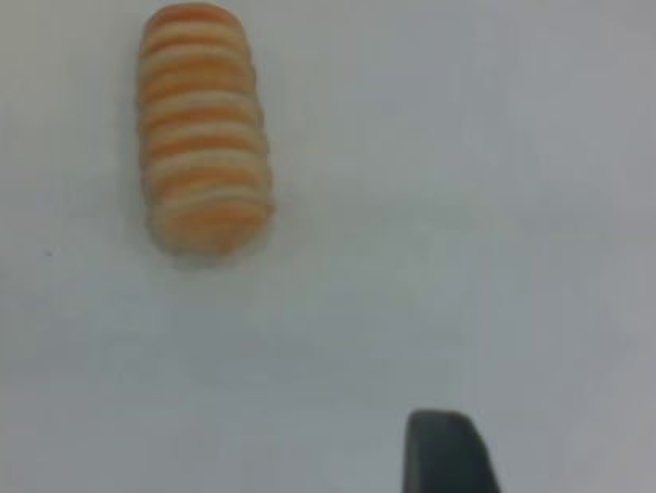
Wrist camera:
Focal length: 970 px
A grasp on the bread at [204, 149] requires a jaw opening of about 6.0 centimeters.
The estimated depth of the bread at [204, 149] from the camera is 45.7 centimeters.
